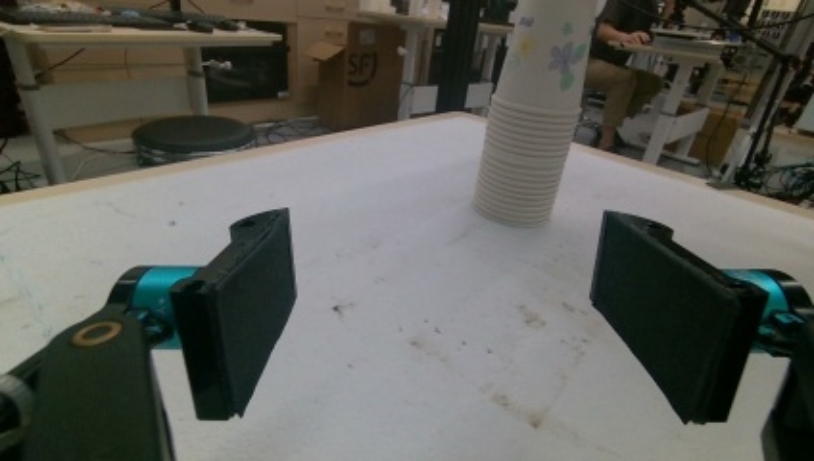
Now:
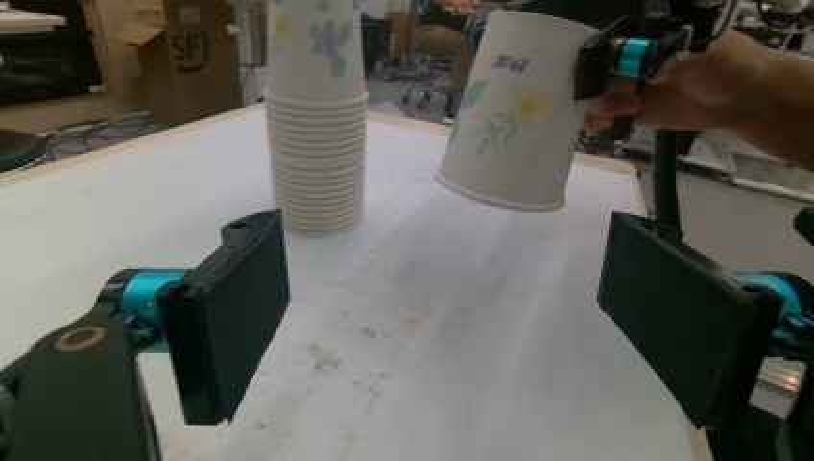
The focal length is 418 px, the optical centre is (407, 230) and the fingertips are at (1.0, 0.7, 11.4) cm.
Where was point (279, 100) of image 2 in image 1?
[508, 105]
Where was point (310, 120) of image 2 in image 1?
[532, 124]
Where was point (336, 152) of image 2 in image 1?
[547, 155]
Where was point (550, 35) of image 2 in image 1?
out of view
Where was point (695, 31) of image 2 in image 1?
out of view
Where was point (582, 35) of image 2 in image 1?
out of view
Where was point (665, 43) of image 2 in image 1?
out of view
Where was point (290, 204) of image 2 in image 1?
[495, 195]
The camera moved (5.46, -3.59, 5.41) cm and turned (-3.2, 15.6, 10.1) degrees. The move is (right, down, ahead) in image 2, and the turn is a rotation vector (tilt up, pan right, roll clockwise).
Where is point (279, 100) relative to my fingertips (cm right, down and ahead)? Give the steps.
In image 1: (508, 105)
Lens distortion: small
Corrected for the turn = (508, 105) rotated by (3.2, -15.6, -10.1) degrees = (368, 76)
Parallax in x = 368 - 279 = 89 px
Pixels from centre = 368 - 407 = -39 px
Depth = (focal length × move right - pixels from centre × move ahead) / parallax = (418 × 5.46 - (-39) × 5.41) / 89 = (2282.28 - (-210.99)) / 89 = 2493.27 / 89 = 28.0 cm
Right of the camera = (x - centre x) × depth / focal length = (279 - 407) × 28.0 / 418 = -8.6 cm
Down from the camera = (y - centre y) × depth / focal length = (100 - 230) × 28.0 / 418 = -8.7 cm
From the fingertips = (right, down, depth) - fingertips = (-8.6, -8.7, 28.0) - (1.0, 0.7, 11.4) = (-9.6, -9.4, 16.6) cm
Between the fingers? no
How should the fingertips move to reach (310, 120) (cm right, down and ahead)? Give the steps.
In image 1: (532, 124)
Lens distortion: small
Corrected for the turn = (532, 124) rotated by (3.2, -15.6, -10.1) degrees = (394, 93)
Parallax in x = 394 - 310 = 84 px
Pixels from centre = 394 - 407 = -13 px
Depth = (focal length × move right - pixels from centre × move ahead) / parallax = (418 × 5.46 - (-13) × 5.41) / 84 = (2282.28 - (-70.33)) / 84 = 2352.61 / 84 = 28.0 cm
Right of the camera = (x - centre x) × depth / focal length = (310 - 407) × 28.0 / 418 = -6.5 cm
Down from the camera = (y - centre y) × depth / focal length = (120 - 230) × 28.0 / 418 = -7.4 cm
From the fingertips = (right, down, depth) - fingertips = (-6.5, -7.4, 28.0) - (1.0, 0.7, 11.4) = (-7.5, -8.1, 16.6) cm
Between the fingers? no
